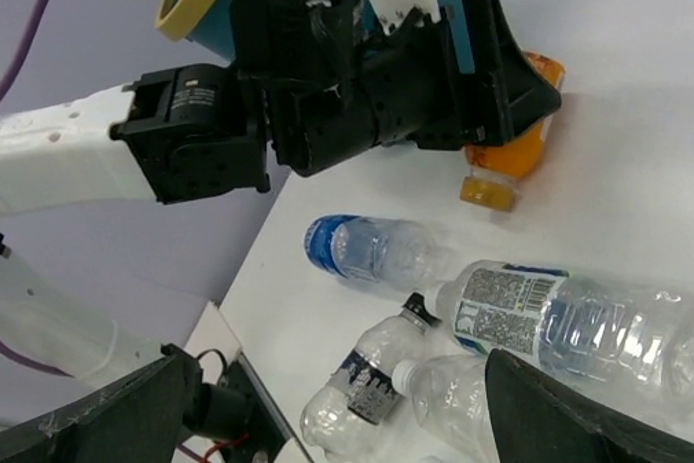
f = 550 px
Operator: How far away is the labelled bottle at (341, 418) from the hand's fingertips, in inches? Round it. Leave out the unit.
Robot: 12
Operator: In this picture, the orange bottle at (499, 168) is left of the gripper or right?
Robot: right
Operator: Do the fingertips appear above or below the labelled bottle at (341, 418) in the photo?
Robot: above
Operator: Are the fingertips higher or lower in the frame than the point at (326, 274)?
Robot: lower
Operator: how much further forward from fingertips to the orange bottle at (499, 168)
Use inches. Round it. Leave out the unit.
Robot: 10
